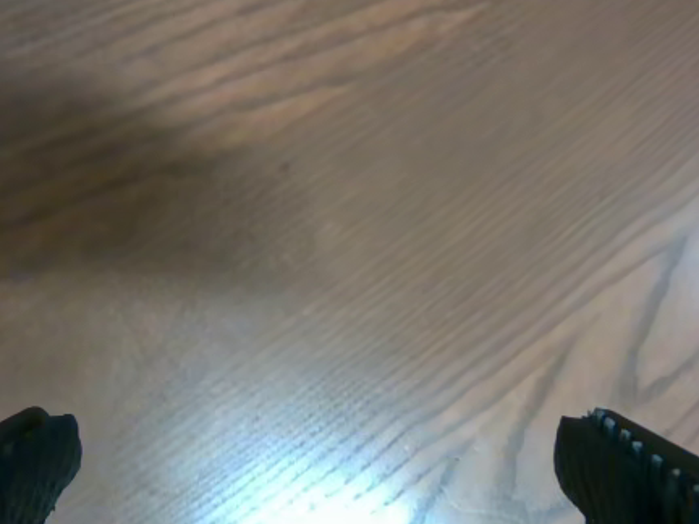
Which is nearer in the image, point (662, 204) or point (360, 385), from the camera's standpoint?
point (360, 385)

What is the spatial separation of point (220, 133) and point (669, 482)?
222 millimetres

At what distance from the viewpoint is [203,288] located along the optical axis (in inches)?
9.22

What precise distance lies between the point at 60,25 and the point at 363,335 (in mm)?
201

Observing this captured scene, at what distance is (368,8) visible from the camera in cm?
28.2

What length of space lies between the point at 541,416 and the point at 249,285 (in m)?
0.167

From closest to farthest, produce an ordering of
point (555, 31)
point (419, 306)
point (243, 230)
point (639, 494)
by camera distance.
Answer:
point (639, 494) → point (243, 230) → point (419, 306) → point (555, 31)

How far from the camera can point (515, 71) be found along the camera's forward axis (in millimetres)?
308

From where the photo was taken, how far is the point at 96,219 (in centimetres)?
22.3

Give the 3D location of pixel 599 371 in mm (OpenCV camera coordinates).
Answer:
(138, 60, 298)

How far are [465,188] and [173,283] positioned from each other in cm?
15.8

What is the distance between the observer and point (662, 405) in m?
0.308

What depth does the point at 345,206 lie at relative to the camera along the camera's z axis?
0.262 meters

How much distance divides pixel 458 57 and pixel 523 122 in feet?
0.171

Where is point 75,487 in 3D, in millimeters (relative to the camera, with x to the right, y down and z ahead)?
(-111, 92, 207)

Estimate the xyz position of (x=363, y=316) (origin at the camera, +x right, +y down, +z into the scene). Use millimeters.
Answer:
(6, 26, 257)

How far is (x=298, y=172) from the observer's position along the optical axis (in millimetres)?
256

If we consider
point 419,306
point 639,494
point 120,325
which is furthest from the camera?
point 419,306

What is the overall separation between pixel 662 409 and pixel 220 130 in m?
0.287

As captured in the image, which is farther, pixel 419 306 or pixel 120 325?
pixel 419 306

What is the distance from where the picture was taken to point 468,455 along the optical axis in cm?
26.5

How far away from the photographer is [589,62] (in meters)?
0.327

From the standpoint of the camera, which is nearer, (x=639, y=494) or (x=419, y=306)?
(x=639, y=494)
